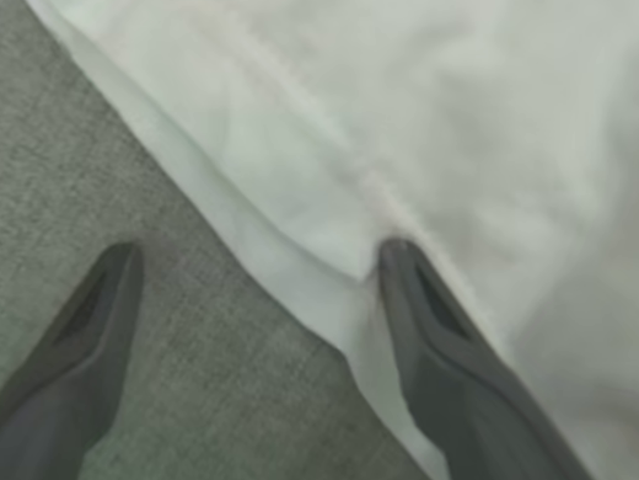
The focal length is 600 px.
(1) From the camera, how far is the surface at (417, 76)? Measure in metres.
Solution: ~0.094 metres
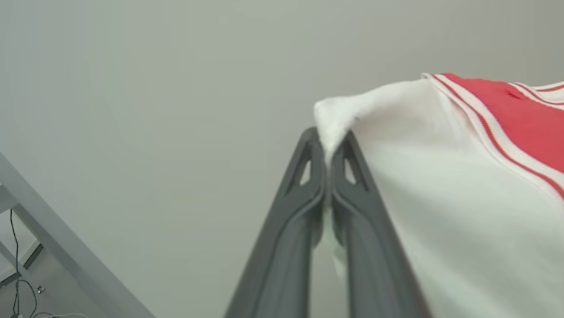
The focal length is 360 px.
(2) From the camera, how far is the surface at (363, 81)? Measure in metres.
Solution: ~0.491 metres
